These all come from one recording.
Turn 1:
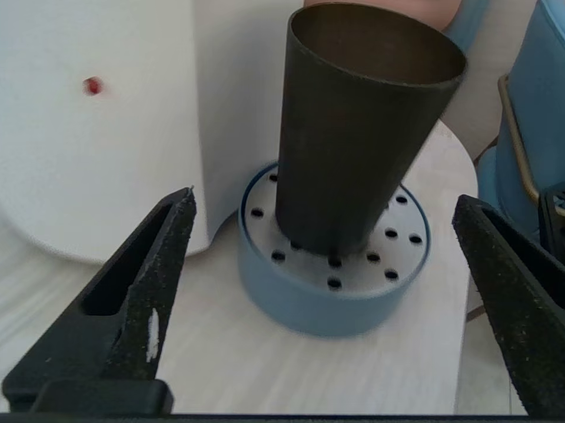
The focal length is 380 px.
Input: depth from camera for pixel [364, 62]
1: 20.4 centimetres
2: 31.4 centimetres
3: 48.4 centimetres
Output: 1
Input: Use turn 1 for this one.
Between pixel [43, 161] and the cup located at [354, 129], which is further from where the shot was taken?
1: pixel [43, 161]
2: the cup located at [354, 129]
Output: 1
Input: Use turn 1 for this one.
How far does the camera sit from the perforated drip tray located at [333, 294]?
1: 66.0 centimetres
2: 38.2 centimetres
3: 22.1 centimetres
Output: 3
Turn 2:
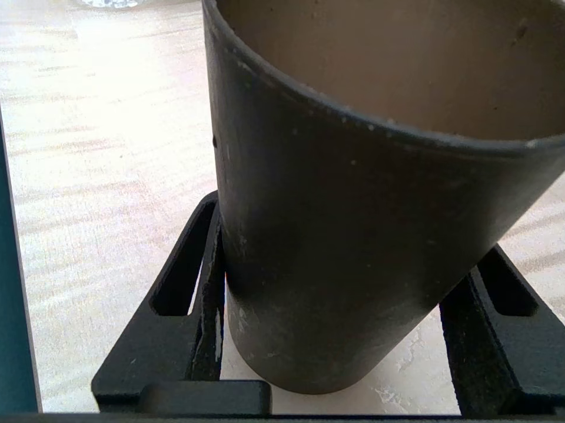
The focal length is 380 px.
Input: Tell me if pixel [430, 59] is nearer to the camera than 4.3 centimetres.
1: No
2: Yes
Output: 1
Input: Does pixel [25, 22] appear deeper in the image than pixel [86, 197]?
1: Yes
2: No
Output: 1
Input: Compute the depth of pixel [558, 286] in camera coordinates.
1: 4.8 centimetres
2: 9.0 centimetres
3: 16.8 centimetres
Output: 3
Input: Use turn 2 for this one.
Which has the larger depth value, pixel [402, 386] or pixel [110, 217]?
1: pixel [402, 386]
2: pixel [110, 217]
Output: 2
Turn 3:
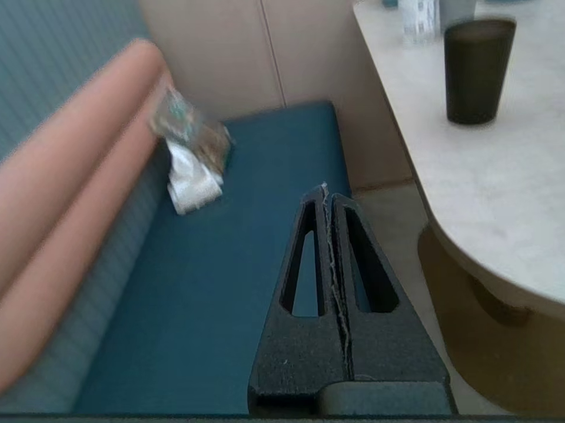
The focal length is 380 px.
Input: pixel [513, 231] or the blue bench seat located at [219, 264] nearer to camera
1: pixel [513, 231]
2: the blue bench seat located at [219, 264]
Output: 1
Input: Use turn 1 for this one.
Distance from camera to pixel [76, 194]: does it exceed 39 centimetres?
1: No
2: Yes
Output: 1
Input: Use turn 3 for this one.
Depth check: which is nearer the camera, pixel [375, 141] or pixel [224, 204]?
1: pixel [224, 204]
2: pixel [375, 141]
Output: 1
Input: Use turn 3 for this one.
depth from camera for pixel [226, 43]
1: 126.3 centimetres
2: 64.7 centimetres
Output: 1
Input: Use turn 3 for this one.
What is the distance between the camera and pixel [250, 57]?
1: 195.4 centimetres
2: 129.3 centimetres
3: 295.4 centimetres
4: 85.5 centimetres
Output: 2
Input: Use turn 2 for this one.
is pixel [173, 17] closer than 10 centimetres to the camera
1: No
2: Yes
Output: 1
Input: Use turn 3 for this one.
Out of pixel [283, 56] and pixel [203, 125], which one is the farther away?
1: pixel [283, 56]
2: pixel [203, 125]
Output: 1
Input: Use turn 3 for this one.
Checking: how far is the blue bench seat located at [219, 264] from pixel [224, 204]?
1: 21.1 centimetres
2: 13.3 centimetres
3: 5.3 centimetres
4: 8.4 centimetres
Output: 1
